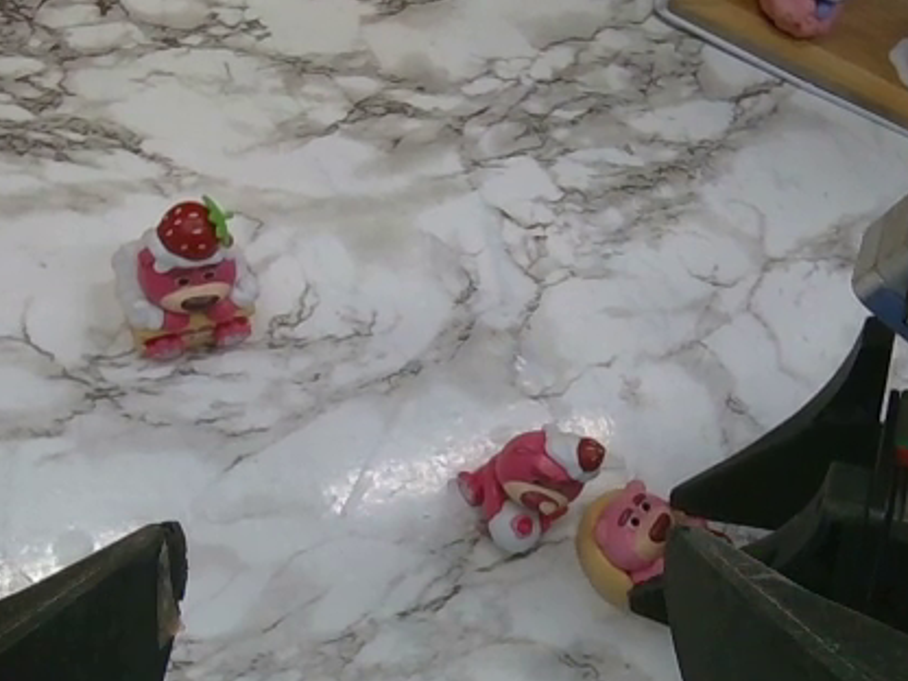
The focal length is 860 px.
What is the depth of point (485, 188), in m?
0.43
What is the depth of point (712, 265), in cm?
46.4
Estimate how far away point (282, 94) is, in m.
0.41
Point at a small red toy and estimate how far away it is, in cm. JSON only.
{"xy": [522, 492], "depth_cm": 34.5}
